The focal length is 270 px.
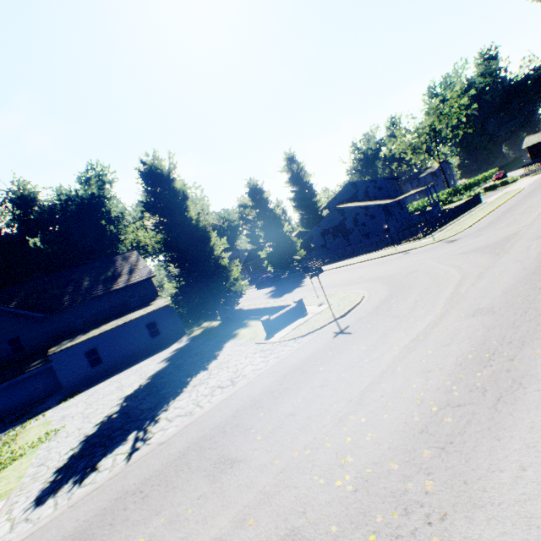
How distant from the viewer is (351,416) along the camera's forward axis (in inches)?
236

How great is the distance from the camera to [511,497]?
3.43 m

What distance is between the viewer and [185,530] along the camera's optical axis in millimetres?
4875

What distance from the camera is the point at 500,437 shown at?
4.23 m

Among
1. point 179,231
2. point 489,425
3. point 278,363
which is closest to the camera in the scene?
point 489,425

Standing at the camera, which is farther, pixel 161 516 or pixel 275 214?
pixel 275 214

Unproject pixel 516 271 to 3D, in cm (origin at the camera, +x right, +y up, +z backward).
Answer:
(898, -5, -986)

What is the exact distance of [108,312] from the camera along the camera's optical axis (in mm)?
28031

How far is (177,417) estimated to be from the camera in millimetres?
9344

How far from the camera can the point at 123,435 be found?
9.70 m

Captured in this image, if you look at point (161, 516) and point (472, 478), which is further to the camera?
point (161, 516)

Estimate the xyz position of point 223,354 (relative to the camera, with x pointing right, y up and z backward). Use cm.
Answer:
(-255, -457, -1471)

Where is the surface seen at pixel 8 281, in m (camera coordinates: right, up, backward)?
(-34.55, -1.40, -35.72)

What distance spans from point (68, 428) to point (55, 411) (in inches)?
255

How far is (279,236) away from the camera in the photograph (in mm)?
41000

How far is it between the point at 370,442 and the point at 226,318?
19867 mm

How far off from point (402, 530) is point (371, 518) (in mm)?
432

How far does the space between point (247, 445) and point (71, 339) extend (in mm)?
24206

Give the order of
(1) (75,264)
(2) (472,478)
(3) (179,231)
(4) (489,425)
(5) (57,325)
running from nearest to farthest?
(2) (472,478) < (4) (489,425) < (3) (179,231) < (5) (57,325) < (1) (75,264)

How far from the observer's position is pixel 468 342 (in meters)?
6.90

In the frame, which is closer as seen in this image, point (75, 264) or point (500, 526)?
point (500, 526)

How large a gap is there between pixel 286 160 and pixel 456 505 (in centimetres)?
6692

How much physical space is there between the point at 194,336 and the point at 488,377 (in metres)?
21.3
